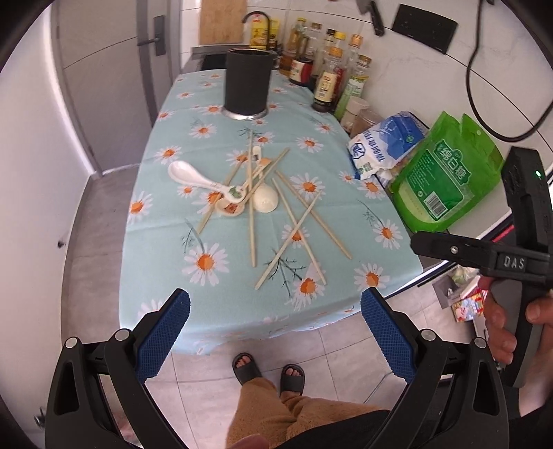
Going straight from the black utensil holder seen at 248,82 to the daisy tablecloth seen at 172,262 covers 386 mm.
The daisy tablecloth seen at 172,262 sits 255 mm from the camera.
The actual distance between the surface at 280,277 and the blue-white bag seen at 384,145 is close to 331 mm.
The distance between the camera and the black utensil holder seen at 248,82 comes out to 374 mm.
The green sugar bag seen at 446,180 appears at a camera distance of 265 mm.
